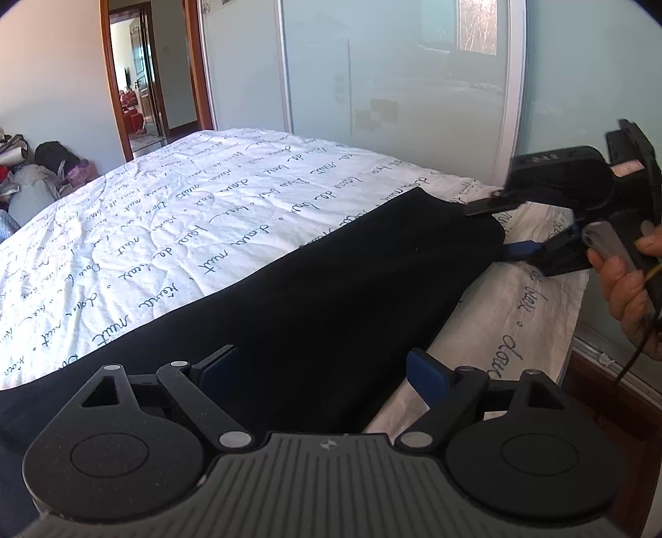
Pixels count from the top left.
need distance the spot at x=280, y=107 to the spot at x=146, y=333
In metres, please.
~1.053 m
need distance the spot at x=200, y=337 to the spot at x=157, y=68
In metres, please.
~4.485 m
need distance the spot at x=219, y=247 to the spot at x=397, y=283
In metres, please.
~0.189 m
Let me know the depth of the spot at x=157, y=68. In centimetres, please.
~292.9 cm
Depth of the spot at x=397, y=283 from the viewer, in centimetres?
~21.2 cm
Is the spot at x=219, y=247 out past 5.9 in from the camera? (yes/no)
Yes
